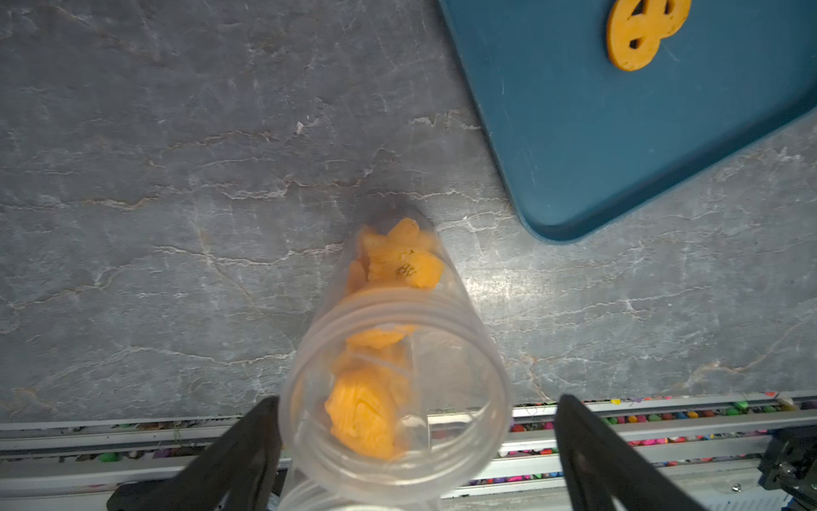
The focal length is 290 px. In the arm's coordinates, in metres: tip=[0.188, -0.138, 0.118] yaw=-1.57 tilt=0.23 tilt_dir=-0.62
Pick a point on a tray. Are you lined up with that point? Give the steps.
Tray: pixel (597, 133)
Going straight down, the gripper lands at: (391, 285)
Error right in the image ≈ 0.128 m
Error up in the image ≈ 0.091 m
Image right, in the arm's axes = (cos(yaw), sin(yaw)) = (cos(-1.57), sin(-1.57)) = (0.001, -1.000)
Image up, in the arm's axes = (-sin(yaw), cos(yaw)) = (1.000, 0.001)
Move = error right * image right + error up * image up = 0.128 * (0.001, -1.000) + 0.091 * (1.000, 0.001) = (0.091, -0.128) m
Target = tip + move = (0.188, -0.138) + (0.091, -0.128) = (0.279, -0.266) m
Length of the move = sqrt(0.091^2 + (-0.128)^2) = 0.157 m
Lined up (within 0.02 m)? 0.157 >= 0.02, so no
